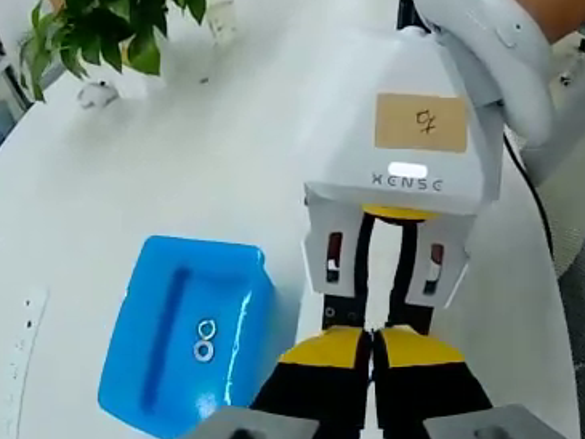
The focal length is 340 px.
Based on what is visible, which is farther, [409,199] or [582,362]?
[582,362]

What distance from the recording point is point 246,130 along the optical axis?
1.458 ft

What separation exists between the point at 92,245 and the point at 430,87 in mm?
430

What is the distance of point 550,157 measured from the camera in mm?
284

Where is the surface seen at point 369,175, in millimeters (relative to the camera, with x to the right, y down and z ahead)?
(21, -12, 89)

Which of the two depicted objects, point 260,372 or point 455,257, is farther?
point 260,372

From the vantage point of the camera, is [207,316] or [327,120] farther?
[207,316]

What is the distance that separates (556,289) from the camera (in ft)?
0.75

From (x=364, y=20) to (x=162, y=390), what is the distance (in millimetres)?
710

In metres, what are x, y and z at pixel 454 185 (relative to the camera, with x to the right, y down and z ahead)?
(0.043, -0.009, 0.083)

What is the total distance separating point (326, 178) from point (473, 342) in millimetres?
219

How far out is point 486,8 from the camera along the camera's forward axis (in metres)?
0.07

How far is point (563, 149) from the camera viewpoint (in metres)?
0.27

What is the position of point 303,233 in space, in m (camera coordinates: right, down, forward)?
(0.011, 0.013, 0.330)

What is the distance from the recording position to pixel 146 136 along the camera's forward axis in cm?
49.2

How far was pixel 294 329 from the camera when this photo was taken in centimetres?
27.6

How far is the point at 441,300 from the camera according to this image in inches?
6.10

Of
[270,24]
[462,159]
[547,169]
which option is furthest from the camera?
[270,24]

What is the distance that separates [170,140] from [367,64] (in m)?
0.44

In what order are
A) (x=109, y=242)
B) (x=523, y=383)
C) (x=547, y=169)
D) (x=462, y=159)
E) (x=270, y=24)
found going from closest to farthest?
(x=462, y=159) < (x=523, y=383) < (x=547, y=169) < (x=109, y=242) < (x=270, y=24)

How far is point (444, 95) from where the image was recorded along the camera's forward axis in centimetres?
8.1

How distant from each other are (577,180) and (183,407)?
436 mm

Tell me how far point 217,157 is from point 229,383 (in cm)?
28.8
